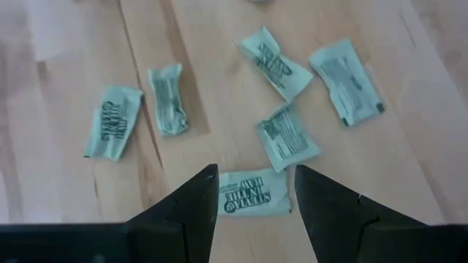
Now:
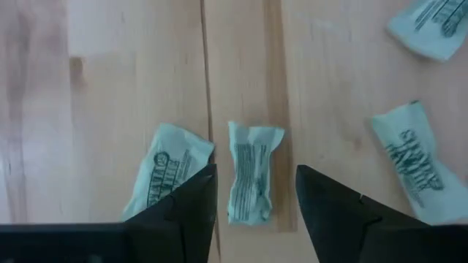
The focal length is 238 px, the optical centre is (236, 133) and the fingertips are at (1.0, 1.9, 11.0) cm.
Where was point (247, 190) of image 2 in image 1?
[166, 107]
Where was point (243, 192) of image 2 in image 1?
[164, 109]
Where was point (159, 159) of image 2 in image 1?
[105, 106]
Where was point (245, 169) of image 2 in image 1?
[162, 94]
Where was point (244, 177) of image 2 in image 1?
[162, 100]
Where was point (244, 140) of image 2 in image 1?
[158, 76]
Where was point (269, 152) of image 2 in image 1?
[176, 79]
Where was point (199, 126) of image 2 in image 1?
[130, 81]
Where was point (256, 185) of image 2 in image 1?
[171, 102]
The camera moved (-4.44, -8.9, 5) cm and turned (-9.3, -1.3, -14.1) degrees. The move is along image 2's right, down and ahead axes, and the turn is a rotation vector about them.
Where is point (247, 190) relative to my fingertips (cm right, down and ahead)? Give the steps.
Match in image 1: (166, 107)
Lens distortion: small
With the camera's turn undone = (166, 107) rotated by (9.3, 1.3, 14.1) degrees = (183, 51)
Shift in y = 51 − 190 = -139 px
Pixels from centre = 51 − 133 = -82 px
Depth = (focal length × move down − pixels from centre × move ahead) / shift = (238 × (-8.9) − (-82) × 5) / (-139) = (-2118.2 − (-410)) / (-139) = -1708.2 / (-139) = 12.3 cm
Right of the camera = (x − centre x) × depth / focal length = (247 − 236) × 12.3 / 238 = 0.6 cm
Down from the camera = (y − centre y) × depth / focal length = (190 − 133) × 12.3 / 238 = 2.9 cm
From the fingertips = (right, down, depth) − fingertips = (0.6, 2.9, 12.3) − (1.0, 1.9, 11.0) = (-0.4, 1.0, 1.3) cm
Is that point where the fingertips would close? maybe
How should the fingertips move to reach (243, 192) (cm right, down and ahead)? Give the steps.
Match in image 1: (164, 109)
Lens distortion: small
With the camera's turn undone = (164, 109) rotated by (9.3, 1.3, 14.1) degrees = (180, 53)
Shift in y = 53 − 192 = -139 px
Pixels from centre = 53 − 133 = -80 px
Depth = (focal length × move down − pixels from centre × move ahead) / shift = (238 × (-8.9) − (-80) × 5) / (-139) = (-2118.2 − (-400)) / (-139) = -1718.2 / (-139) = 12.4 cm
Right of the camera = (x − centre x) × depth / focal length = (243 − 236) × 12.4 / 238 = 0.4 cm
Down from the camera = (y − centre y) × depth / focal length = (192 − 133) × 12.4 / 238 = 3.1 cm
From the fingertips = (right, down, depth) − fingertips = (0.4, 3.1, 12.4) − (1.0, 1.9, 11.0) = (-0.6, 1.2, 1.4) cm
Is that point where the fingertips would close? maybe
